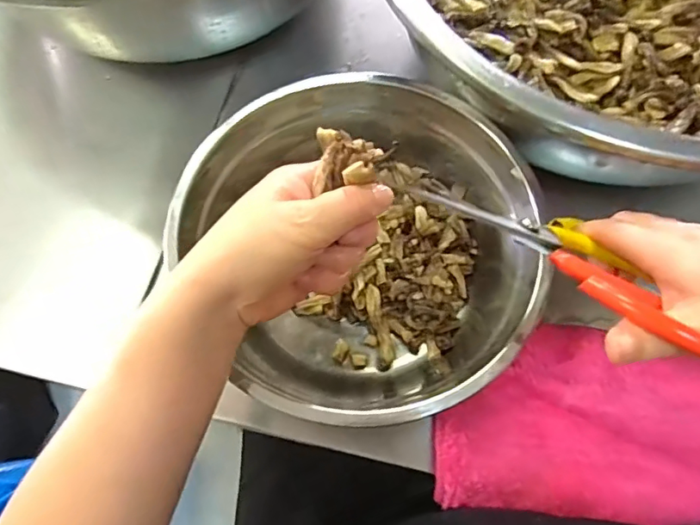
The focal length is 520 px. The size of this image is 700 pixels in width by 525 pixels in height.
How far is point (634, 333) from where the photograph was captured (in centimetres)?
23.6

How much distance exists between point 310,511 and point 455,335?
0.763 feet

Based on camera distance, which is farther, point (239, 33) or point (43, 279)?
point (239, 33)

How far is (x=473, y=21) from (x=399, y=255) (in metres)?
0.19

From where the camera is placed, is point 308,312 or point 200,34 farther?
point 200,34

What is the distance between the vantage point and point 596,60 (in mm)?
387

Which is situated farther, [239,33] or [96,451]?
[239,33]

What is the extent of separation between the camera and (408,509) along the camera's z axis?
1.469 feet

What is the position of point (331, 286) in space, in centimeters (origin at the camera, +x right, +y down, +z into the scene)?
(-1.1, 1.3, 29.3)

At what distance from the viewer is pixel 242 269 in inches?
10.05

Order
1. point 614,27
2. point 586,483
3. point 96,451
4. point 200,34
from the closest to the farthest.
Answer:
point 96,451, point 586,483, point 614,27, point 200,34

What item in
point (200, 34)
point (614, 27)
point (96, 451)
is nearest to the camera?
point (96, 451)

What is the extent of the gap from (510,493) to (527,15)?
351 millimetres

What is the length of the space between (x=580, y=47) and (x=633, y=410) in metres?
0.27

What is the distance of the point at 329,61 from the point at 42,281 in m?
0.33

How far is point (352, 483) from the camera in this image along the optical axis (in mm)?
470

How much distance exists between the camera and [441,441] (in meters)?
0.36

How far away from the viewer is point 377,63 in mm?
499

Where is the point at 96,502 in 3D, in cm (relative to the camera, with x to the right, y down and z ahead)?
(-12.0, 11.3, 24.5)

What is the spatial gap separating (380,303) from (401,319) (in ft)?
0.08

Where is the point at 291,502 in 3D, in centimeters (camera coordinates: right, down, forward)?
(-5.7, 23.3, 50.3)

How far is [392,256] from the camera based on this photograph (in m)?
0.39

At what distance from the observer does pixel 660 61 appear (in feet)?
1.26
